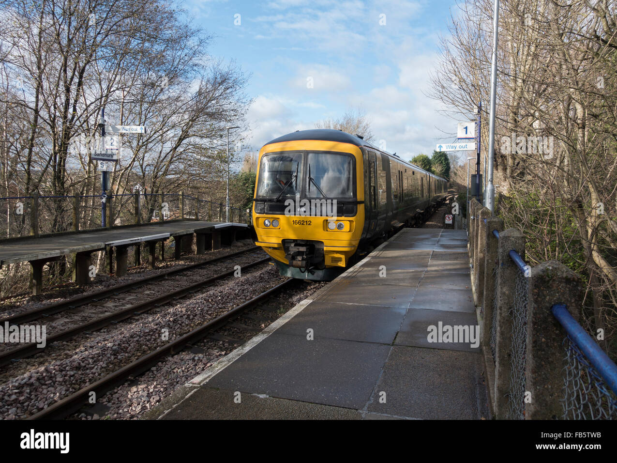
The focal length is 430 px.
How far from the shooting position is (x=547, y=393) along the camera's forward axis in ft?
6.42

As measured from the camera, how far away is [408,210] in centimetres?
1668

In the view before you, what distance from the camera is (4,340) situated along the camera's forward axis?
20.2 feet

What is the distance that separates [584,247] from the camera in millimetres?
7035

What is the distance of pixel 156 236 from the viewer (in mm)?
11694

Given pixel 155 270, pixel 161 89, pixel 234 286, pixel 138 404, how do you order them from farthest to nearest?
pixel 161 89, pixel 155 270, pixel 234 286, pixel 138 404

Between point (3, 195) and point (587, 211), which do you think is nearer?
point (587, 211)

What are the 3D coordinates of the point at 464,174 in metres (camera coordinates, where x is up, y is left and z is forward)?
(7.15, -19.49, 52.96)

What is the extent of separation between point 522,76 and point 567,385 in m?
9.41

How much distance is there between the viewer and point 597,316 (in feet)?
22.7

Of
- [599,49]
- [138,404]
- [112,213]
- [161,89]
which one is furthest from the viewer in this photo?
[161,89]

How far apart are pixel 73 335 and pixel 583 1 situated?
9.00m

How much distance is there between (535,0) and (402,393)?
324 inches

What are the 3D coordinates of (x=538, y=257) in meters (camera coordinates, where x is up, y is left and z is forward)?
(-0.55, -4.78, 8.81)

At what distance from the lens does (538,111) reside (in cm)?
703

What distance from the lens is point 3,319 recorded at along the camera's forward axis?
6.67 metres

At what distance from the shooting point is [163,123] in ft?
57.5

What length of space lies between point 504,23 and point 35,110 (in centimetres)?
1320

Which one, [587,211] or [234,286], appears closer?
[587,211]

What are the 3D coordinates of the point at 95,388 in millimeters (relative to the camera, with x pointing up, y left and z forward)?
(-1698, 2314, 4625)

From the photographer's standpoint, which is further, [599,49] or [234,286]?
[234,286]

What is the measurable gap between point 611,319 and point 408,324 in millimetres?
4430

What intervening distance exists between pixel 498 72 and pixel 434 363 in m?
8.89
